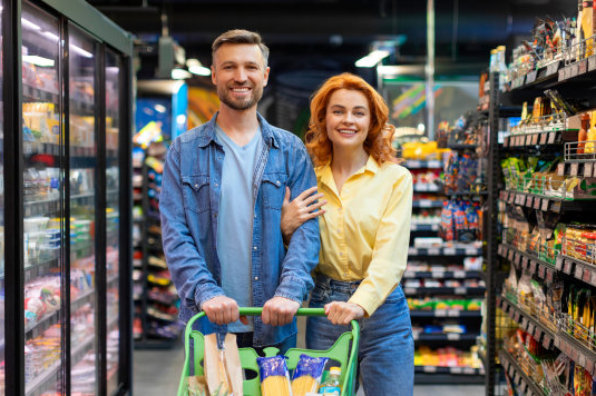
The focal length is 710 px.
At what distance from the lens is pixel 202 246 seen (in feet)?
8.32

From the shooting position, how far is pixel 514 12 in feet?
34.2

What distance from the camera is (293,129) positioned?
42.5ft

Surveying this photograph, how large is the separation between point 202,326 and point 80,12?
2145mm

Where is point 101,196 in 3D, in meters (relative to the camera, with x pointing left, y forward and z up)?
(1.23, 4.51, 0.01)

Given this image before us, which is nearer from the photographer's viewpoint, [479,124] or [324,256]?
[324,256]

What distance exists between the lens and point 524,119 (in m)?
3.84

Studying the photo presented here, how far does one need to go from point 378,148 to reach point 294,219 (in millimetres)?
469

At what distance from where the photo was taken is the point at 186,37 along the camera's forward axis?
1108 cm

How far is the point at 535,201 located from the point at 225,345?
1.88 m

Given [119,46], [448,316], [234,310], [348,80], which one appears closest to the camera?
[234,310]

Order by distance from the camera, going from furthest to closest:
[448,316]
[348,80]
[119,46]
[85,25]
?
[448,316]
[119,46]
[85,25]
[348,80]

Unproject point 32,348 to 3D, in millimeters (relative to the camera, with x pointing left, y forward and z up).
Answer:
(1357, 3663, -773)

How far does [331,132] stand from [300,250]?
477mm

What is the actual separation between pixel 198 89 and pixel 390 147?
10728mm

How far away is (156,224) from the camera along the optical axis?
7.62 meters

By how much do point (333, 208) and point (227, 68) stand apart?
0.65m

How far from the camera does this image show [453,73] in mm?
11485

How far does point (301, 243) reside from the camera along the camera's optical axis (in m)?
2.51

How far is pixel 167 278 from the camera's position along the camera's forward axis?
7578 mm

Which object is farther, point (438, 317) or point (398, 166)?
point (438, 317)

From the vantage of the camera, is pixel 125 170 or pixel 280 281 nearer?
pixel 280 281

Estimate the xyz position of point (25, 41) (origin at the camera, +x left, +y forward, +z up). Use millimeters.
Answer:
(1324, 3497, 759)
